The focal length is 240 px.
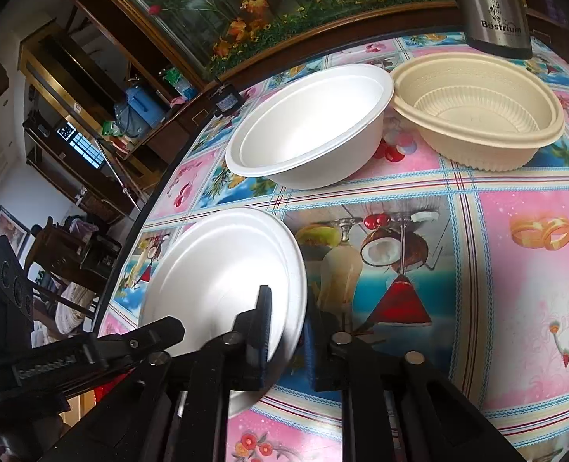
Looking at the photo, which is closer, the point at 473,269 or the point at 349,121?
the point at 473,269

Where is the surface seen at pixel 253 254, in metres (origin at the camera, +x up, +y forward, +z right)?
(-0.015, 0.152, -0.020)

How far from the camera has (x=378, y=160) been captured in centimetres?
17.1

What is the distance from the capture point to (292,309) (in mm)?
95

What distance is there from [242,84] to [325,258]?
4.187ft

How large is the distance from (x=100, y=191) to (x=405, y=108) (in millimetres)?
3910

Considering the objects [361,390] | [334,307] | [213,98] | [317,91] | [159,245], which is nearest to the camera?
[361,390]

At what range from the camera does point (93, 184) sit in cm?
265.9

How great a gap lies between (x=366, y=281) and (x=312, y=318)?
0.052 meters

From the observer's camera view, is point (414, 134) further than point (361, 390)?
Yes

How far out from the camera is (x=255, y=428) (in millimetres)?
106

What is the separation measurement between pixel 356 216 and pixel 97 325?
0.422 m

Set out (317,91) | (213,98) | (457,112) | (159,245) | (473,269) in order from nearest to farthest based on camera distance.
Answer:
(473,269) → (457,112) → (317,91) → (159,245) → (213,98)

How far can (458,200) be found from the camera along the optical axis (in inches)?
4.69

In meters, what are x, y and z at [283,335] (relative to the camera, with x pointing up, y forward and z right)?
(-0.042, 0.091, 0.000)

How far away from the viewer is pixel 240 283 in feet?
0.540

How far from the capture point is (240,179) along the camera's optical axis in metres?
0.262

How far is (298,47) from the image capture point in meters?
0.869

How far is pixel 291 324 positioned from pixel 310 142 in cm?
18.1

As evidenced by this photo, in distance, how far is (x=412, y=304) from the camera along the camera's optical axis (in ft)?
0.351

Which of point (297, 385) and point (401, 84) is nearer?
point (297, 385)

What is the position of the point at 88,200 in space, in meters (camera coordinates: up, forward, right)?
(0.536, 3.029, -3.333)

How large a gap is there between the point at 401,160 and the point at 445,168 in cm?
3.5
